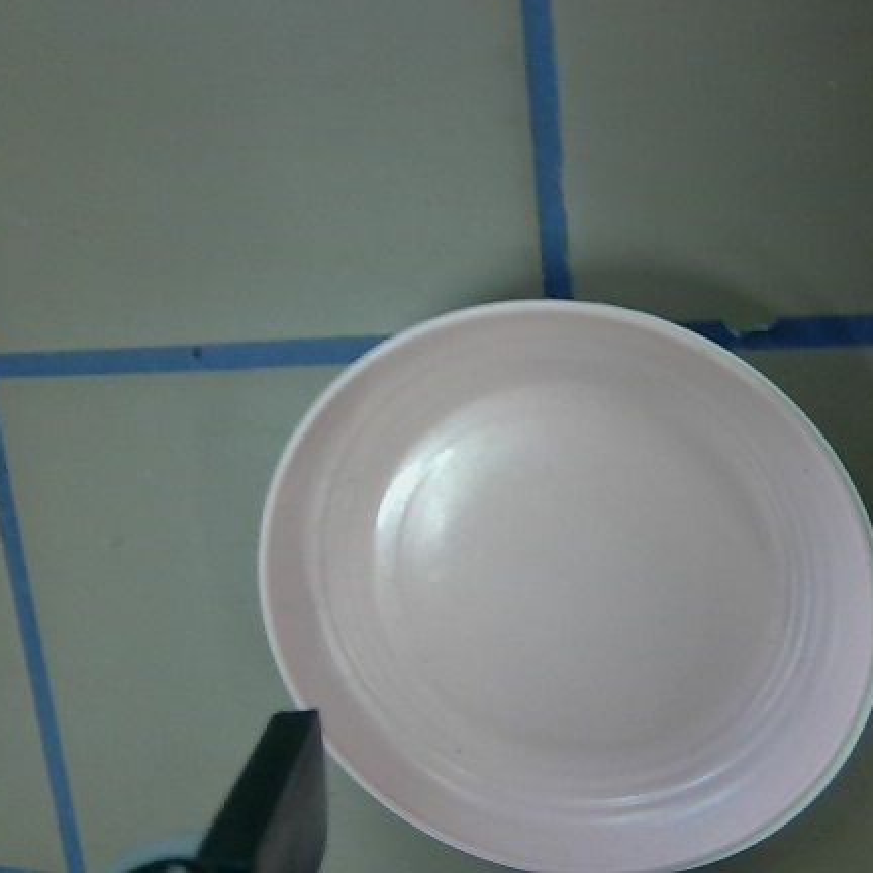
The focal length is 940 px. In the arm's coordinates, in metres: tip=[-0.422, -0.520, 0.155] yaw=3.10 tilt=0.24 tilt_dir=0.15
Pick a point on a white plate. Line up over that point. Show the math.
White plate: pixel (572, 589)
Where the gripper would land: (680, 488)
Error right in the image ≈ -0.038 m
Error up in the image ≈ -0.039 m
Image right, in the arm's axes = (cos(yaw), sin(yaw)) = (cos(3.10), sin(3.10)) = (-0.999, 0.042)
Image up, in the arm's axes = (-sin(yaw), cos(yaw)) = (-0.042, -0.999)
Move = error right × image right + error up × image up = -0.038 × (-0.999, 0.042) + (-0.039) × (-0.042, -0.999) = (0.040, 0.037) m
Target = tip + move = (-0.422, -0.520) + (0.040, 0.037) = (-0.382, -0.483) m
Length of the move = √(0.040² + 0.037²) = 0.054 m
Lined up before the move (within 0.02 m)? 0.054 ≥ 0.02, so no
